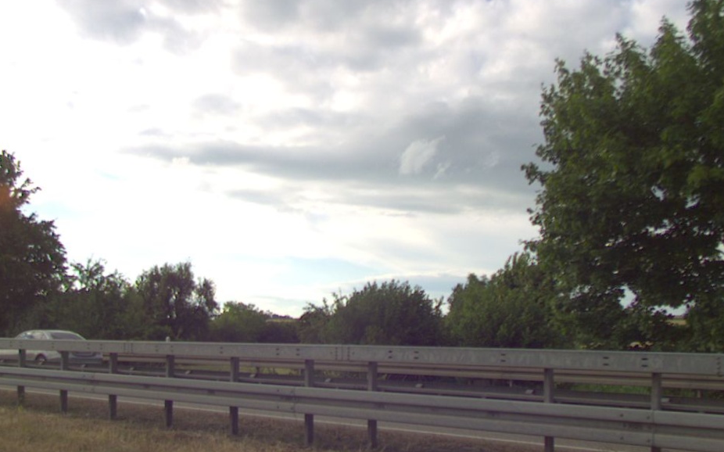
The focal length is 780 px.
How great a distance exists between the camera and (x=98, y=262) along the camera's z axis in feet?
107

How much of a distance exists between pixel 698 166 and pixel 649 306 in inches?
197

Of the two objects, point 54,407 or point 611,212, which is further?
point 611,212

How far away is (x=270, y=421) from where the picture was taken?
1146cm

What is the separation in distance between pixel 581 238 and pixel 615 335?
268 centimetres

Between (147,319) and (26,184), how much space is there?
10895 millimetres

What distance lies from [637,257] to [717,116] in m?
4.22

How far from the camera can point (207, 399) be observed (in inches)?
391

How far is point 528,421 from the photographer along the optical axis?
297 inches

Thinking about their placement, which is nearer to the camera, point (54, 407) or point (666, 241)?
point (54, 407)

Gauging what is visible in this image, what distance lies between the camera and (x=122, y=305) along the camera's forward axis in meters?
33.1

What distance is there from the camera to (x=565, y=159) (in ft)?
71.2

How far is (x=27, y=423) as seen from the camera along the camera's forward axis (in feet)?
34.2

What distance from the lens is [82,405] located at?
43.7 ft

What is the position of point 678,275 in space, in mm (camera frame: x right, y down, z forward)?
(7472, 1220, 19808)

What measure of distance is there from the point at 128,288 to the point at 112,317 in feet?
6.67

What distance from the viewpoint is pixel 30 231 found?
3657 cm

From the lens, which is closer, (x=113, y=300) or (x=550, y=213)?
(x=550, y=213)

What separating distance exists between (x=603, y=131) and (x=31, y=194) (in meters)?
30.4

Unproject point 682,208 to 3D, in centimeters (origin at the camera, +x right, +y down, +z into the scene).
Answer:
(703, -31, 1856)

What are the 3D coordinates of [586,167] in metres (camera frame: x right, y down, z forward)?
(5.02, -1.24, 18.85)

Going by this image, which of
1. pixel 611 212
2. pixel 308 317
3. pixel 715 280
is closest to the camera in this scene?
pixel 611 212

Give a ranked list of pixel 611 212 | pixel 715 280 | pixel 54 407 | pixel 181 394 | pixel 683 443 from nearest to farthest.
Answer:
pixel 683 443 → pixel 181 394 → pixel 54 407 → pixel 611 212 → pixel 715 280
